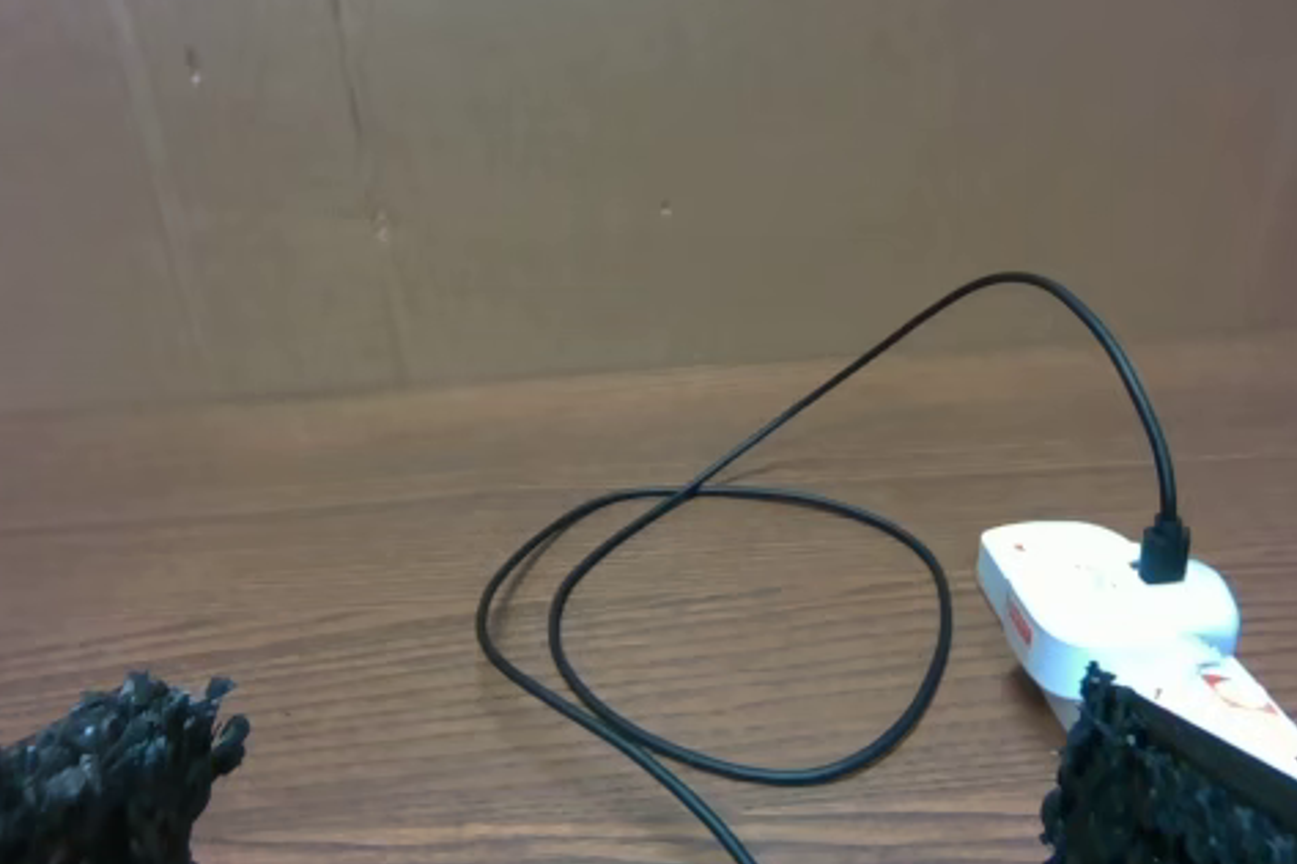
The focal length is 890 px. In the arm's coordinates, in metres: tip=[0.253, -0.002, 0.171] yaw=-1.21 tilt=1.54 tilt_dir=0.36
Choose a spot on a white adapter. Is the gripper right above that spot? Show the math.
White adapter: pixel (1079, 610)
Going straight down, the gripper lands: below the picture
Gap right in the picture ≈ 0.135 m
Gap up in the picture ≈ 0.166 m
Picture right, in the arm's axes = (cos(yaw), sin(yaw)) = (cos(-1.21), sin(-1.21)) = (0.353, -0.936)
Picture up, in the arm's axes = (-sin(yaw), cos(yaw)) = (0.936, 0.353)
Move = gap right × picture right + gap up × picture up = 0.135 × (0.353, -0.936) + 0.166 × (0.936, 0.353) = (0.203, -0.068) m
Target = tip + move = (0.253, -0.002) + (0.203, -0.068) = (0.456, -0.070) m
Distance to move = √(0.203² + (-0.068)²) = 0.214 m
Lined up (within 0.02 m)? 0.214 ≥ 0.02, so no
